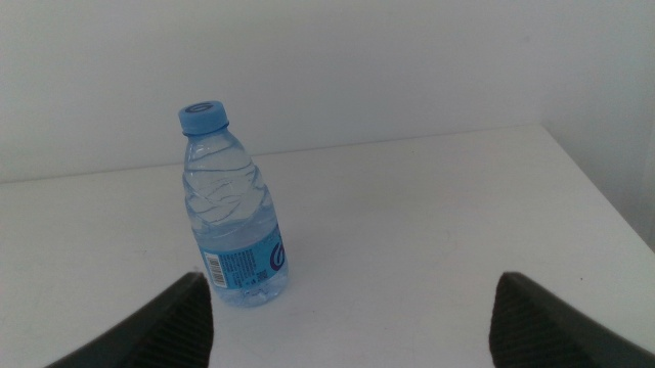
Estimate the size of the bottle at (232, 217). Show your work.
Actual size ≈ 16.8 cm
Edge pixels: (201, 102), (257, 305)
Size in pixels = √((257 − 201)² + (305 − 102)²) = 211 px
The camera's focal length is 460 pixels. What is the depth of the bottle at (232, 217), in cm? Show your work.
Depth = focal length × actual size / size in pixels = 460 × 16.8 / 211 = 36.6 cm
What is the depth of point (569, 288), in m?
0.360
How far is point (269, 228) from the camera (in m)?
0.364
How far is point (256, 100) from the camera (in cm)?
62.3
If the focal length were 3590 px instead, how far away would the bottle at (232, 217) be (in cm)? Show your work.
Depth = focal length × actual size / size in pixels = 3590 × 16.8 / 211 = 285.8 cm
